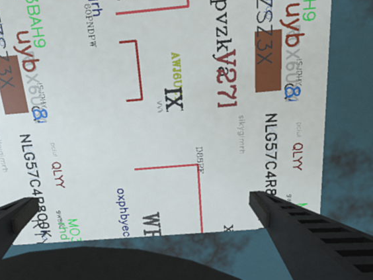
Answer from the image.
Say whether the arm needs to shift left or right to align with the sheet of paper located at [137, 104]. Left, no doubt.
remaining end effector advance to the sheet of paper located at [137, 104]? Approx. 9 cm.
